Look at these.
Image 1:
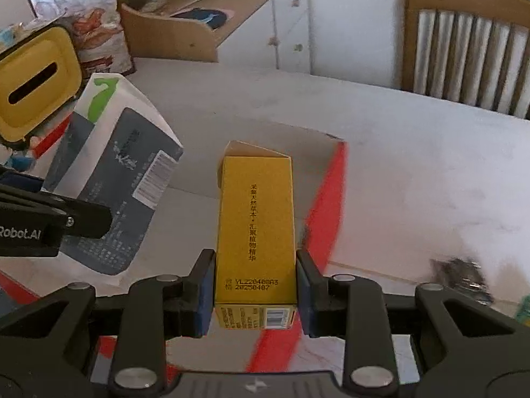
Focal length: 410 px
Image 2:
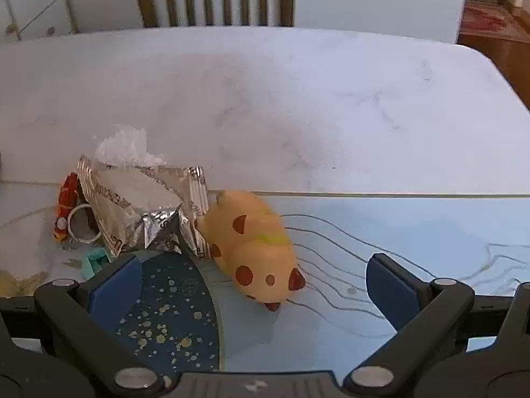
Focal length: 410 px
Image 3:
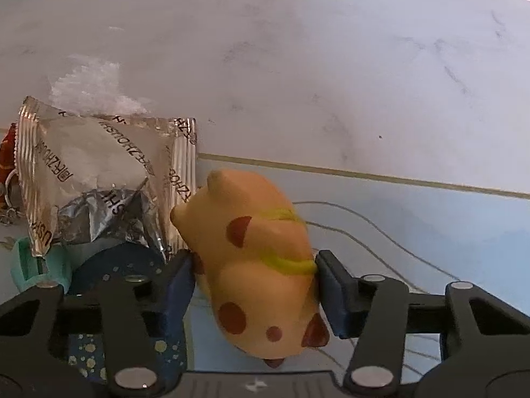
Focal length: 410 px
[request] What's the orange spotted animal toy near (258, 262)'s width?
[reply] about 1.5 in
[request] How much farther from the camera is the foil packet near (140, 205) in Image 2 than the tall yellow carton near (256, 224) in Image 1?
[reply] 4.1 in
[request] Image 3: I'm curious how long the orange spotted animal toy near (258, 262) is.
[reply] about 2.6 in
